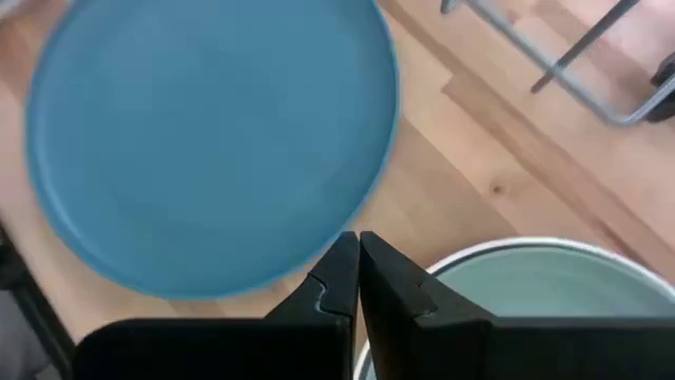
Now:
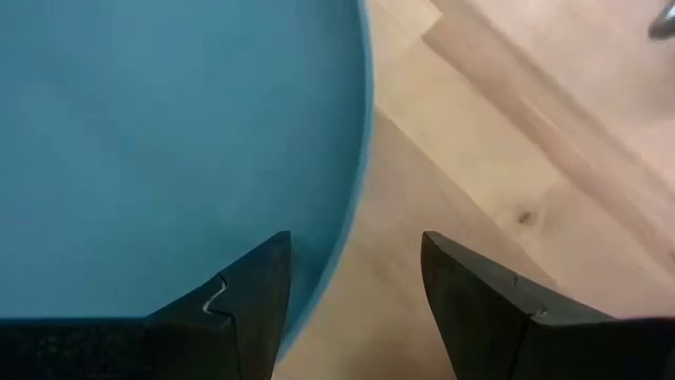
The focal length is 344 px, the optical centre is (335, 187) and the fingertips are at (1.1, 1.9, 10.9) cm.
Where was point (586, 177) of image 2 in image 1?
[538, 170]
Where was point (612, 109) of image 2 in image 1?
[559, 132]
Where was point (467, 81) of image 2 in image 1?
[466, 112]
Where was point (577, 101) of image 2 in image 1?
[536, 127]
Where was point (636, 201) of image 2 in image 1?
[572, 185]
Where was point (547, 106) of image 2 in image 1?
[516, 128]
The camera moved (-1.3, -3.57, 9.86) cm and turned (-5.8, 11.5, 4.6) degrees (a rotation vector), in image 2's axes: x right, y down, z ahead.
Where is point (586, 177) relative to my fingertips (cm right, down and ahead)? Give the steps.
In image 1: (538, 170)
Lens distortion: small
Without the rotation = (538, 170) rotated by (5.8, -11.5, -4.6) degrees = (452, 125)
Parallax in x = 452 - 586 = -134 px
Pixels from centre = 452 - 335 = 117 px
Depth = (focal length * move right - pixels from centre * move ahead) / parallax = (344 * (-1.3) - 117 * 9.86) / (-134) = (-447.2 - 1153.62) / (-134) = -1600.82 / (-134) = 11.9 cm
Right of the camera = (x - centre x) * depth / focal length = (586 - 335) * 11.9 / 344 = 8.7 cm
Down from the camera = (y - centre y) * depth / focal length = (177 - 187) * 11.9 / 344 = -0.3 cm
Offset = (right, down, depth) - fingertips = (8.7, -0.3, 11.9) - (1.1, 1.9, 10.9) = (7.6, -2.2, 1.0) cm
Between the fingers? no
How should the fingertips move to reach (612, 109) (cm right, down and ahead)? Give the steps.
In image 1: (559, 132)
Lens distortion: small
Without the rotation = (559, 132) rotated by (5.8, -11.5, -4.6) degrees = (469, 89)
Parallax in x = 469 - 612 = -143 px
Pixels from centre = 469 - 335 = 134 px
Depth = (focal length * move right - pixels from centre * move ahead) / parallax = (344 * (-1.3) - 134 * 9.86) / (-143) = (-447.2 - 1321.24) / (-143) = -1768.44 / (-143) = 12.4 cm
Right of the camera = (x - centre x) * depth / focal length = (612 - 335) * 12.4 / 344 = 10.0 cm
Down from the camera = (y - centre y) * depth / focal length = (109 - 187) * 12.4 / 344 = -2.8 cm
Offset = (right, down, depth) - fingertips = (10.0, -2.8, 12.4) - (1.1, 1.9, 10.9) = (8.9, -4.7, 1.5) cm
Between the fingers? no
